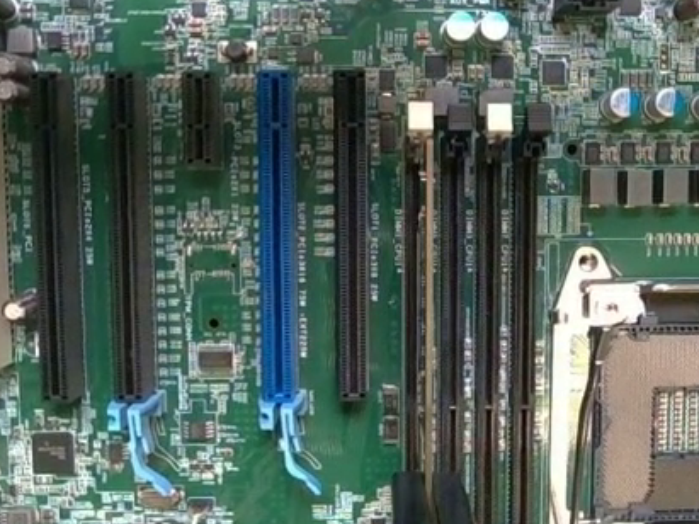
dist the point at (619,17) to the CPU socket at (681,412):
0.116 meters
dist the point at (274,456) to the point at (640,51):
0.158 meters
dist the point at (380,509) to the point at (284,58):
0.134 meters
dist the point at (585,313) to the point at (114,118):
0.143 meters
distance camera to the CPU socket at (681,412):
0.193 meters
